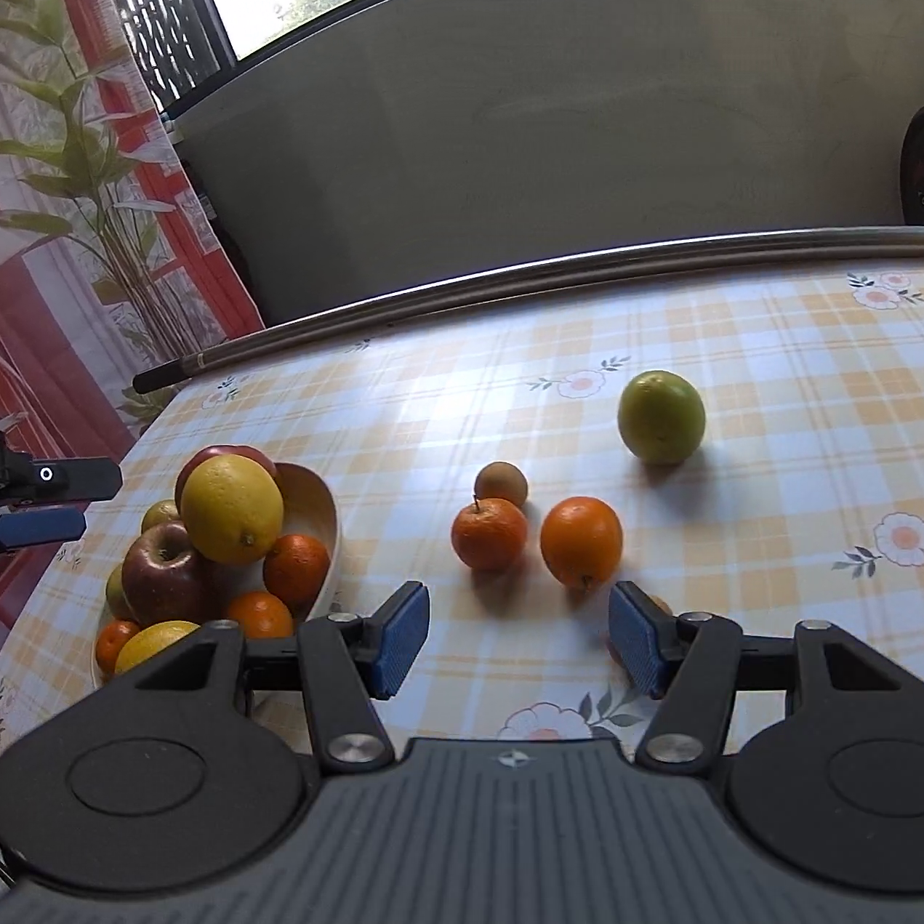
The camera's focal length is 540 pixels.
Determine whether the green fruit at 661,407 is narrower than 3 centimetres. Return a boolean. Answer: false
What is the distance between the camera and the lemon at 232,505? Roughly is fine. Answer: Roughly 23 centimetres from the viewpoint.
